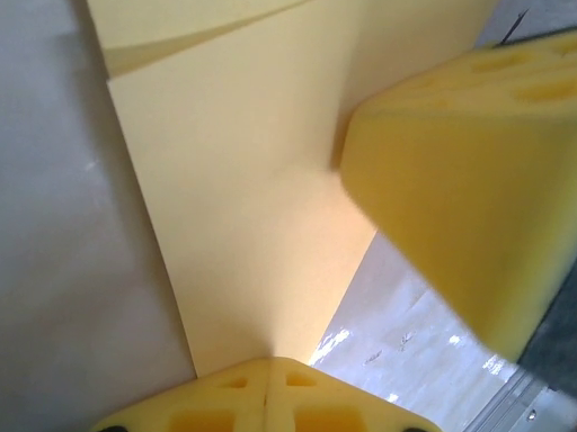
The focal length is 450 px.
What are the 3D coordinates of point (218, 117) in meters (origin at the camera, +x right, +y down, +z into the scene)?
(-0.010, -0.014, 0.060)

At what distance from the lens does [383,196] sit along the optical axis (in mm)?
70

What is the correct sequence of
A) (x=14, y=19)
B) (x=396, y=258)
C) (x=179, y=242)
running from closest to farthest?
(x=14, y=19), (x=179, y=242), (x=396, y=258)

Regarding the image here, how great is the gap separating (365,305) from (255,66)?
70 millimetres

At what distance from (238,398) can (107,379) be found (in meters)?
0.021

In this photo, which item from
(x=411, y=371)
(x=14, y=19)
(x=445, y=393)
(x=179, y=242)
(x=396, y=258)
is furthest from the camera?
(x=445, y=393)

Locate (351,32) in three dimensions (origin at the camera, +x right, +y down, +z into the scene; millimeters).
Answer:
(10, -29, 72)

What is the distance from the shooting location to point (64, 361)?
0.059 meters

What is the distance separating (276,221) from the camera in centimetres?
7.7

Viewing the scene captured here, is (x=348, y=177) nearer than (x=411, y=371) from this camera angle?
Yes

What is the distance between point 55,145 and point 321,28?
0.042 m

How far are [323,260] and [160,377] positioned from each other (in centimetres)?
3.9

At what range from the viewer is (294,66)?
66mm

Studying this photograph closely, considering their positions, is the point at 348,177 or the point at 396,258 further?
the point at 396,258

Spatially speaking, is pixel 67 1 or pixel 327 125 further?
pixel 327 125

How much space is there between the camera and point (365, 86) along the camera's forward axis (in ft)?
0.260

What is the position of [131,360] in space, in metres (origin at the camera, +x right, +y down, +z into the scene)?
(-0.024, 0.023, 0.067)

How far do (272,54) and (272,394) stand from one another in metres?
0.054

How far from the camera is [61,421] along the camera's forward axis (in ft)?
0.206

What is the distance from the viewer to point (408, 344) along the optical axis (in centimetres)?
14.0

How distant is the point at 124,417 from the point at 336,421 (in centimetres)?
3.3

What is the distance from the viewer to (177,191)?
0.199 feet

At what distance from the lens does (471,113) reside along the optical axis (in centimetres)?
5.4
